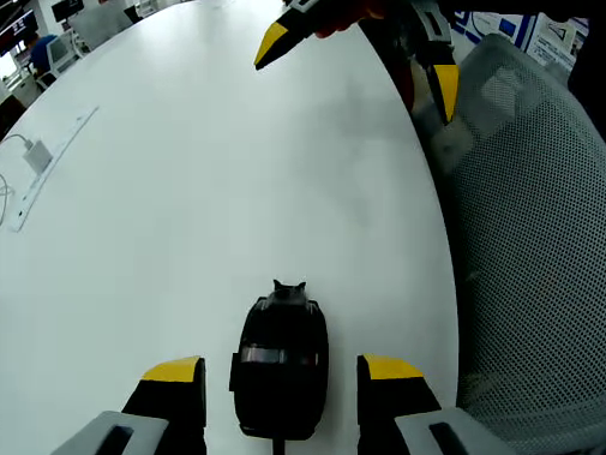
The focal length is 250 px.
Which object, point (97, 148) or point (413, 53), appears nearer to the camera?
point (413, 53)

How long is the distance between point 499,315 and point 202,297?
0.27 meters

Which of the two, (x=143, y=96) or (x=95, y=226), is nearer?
(x=95, y=226)

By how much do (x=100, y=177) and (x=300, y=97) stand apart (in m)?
0.31

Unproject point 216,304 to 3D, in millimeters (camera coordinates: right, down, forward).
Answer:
(-71, 63, 194)

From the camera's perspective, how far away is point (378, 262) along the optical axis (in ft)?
0.72

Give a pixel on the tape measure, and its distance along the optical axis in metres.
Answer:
[281, 361], 0.099 metres

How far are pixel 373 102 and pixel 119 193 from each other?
1.233 feet

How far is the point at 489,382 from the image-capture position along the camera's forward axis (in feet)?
0.51

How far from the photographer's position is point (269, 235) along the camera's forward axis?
22.7cm

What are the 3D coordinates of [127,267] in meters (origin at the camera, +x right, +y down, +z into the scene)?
(-0.169, 0.037, 0.203)

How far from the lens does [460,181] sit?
276 millimetres

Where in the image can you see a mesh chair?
(546, 243)

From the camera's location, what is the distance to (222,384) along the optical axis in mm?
161

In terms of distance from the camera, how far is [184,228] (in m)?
0.23

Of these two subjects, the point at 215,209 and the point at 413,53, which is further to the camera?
the point at 215,209

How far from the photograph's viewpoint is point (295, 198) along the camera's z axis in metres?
0.25

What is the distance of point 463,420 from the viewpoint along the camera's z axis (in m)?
0.04

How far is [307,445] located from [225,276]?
0.514 feet
